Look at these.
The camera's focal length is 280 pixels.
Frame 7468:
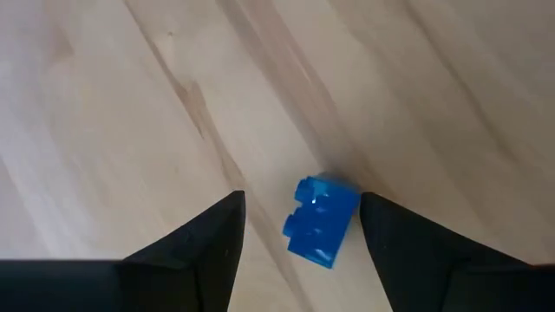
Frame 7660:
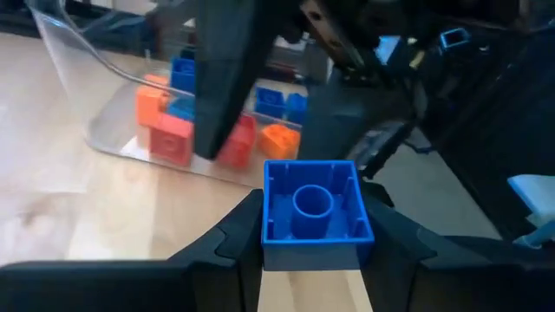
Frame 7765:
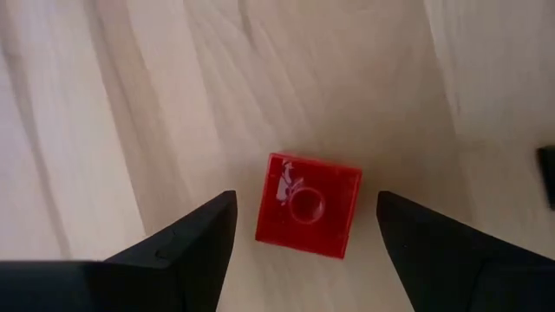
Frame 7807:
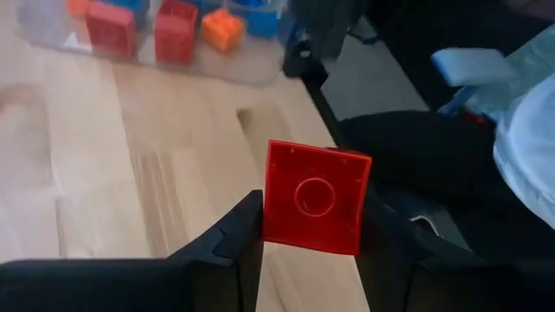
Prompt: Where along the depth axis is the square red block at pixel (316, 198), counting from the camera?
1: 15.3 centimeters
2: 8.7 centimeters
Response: 2

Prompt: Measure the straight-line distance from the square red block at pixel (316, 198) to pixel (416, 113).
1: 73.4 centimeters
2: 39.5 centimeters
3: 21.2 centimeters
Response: 1

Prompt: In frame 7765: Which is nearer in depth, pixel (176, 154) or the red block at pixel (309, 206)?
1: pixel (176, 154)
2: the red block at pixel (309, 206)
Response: 2

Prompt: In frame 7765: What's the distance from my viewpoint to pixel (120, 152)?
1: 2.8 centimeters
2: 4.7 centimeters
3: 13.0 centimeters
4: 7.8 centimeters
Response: 3

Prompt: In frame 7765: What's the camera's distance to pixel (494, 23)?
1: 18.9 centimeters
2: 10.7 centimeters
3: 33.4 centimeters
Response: 2

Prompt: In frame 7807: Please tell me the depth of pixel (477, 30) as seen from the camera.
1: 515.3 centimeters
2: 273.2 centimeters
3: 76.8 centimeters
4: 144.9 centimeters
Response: 4

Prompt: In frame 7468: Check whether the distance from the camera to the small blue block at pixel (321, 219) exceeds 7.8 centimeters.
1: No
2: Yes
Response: 2

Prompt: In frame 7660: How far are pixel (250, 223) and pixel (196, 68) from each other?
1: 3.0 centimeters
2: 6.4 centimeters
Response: 2

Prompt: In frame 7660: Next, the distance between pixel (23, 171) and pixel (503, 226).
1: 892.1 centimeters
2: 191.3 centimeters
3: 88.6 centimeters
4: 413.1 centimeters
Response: 2

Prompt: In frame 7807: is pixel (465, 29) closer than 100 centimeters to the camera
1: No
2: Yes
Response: 1

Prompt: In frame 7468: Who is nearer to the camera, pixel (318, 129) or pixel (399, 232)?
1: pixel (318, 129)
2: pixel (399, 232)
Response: 2

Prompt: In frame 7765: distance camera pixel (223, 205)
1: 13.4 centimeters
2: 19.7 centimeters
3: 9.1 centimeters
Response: 3

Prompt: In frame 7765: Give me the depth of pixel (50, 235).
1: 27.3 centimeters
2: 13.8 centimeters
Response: 2

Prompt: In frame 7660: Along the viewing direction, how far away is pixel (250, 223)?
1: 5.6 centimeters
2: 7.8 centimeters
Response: 2

